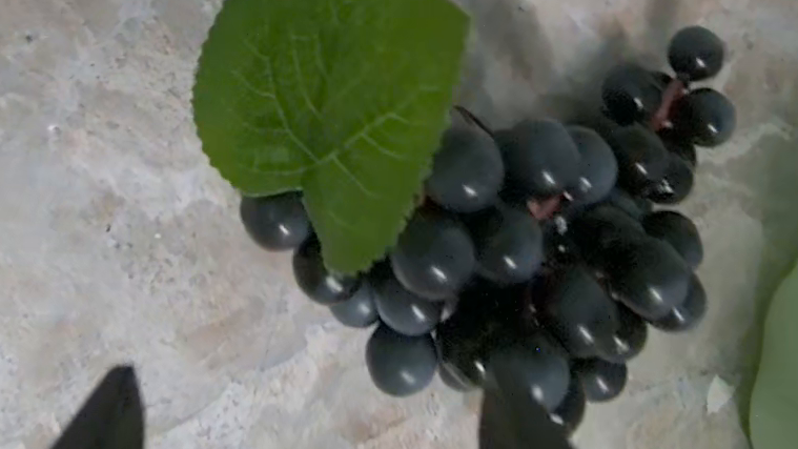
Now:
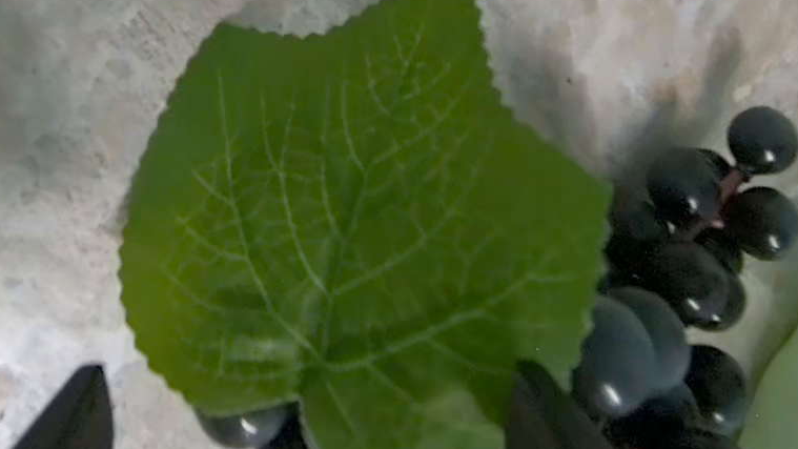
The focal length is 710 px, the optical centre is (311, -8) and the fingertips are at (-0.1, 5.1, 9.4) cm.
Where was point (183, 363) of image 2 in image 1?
[233, 163]
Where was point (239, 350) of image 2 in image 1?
[266, 155]
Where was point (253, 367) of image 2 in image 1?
[275, 167]
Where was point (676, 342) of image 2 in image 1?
[604, 156]
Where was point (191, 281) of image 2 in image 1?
[240, 111]
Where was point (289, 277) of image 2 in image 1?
[296, 105]
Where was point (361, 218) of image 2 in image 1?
[338, 60]
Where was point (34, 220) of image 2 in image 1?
[124, 79]
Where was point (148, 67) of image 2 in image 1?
out of view
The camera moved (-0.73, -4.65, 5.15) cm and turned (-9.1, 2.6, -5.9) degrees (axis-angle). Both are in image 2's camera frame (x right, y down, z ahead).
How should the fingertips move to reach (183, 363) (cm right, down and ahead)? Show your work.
Same point in image 1: (233, 163)
Lens distortion: small
With the camera's turn undone = (233, 163) rotated by (9.1, -2.6, 5.9) degrees = (191, 38)
Shift in y = 38 - 363 = -325 px
Pixels from centre = 38 - (-8) = 46 px
Depth = (focal length * move down - pixels from centre * move ahead) / shift = (710 * (-4.65) - 46 * 5.15) / (-325) = (-3301.5 - 236.9) / (-325) = -3538.4 / (-325) = 10.9 cm
Right of the camera ≈ -2.0 cm
Down from the camera ≈ 5.3 cm
From the fingertips = (right, down, depth) - fingertips = (-2.0, 5.3, 10.9) - (-0.1, 5.1, 9.4) = (-1.9, 0.2, 1.5) cm
Between the fingers? maybe
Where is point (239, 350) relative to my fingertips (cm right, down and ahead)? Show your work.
Same point in image 1: (266, 155)
Lens distortion: small
With the camera's turn undone = (266, 155) rotated by (9.1, -2.6, 5.9) degrees = (224, 33)
Shift in y = 33 - 350 = -317 px
Pixels from centre = 33 - (-8) = 41 px
Depth = (focal length * move down - pixels from centre * move ahead) / shift = (710 * (-4.65) - 41 * 5.15) / (-317) = (-3301.5 - 211.15) / (-317) = -3512.65 / (-317) = 11.1 cm
Right of the camera ≈ -1.1 cm
Down from the camera ≈ 5.2 cm
From the fingertips = (right, down, depth) - fingertips = (-1.1, 5.2, 11.1) - (-0.1, 5.1, 9.4) = (-1.0, 0.1, 1.7) cm
Between the fingers? maybe
